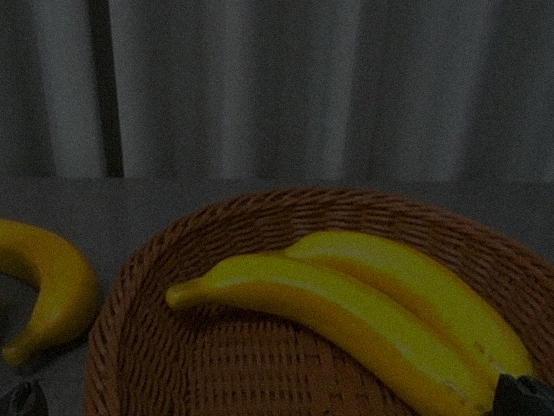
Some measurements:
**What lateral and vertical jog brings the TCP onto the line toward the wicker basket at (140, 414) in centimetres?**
4.0 centimetres left and 12.0 centimetres down to line up with the wicker basket at (140, 414).

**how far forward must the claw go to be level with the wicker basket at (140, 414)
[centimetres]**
11.4 centimetres.

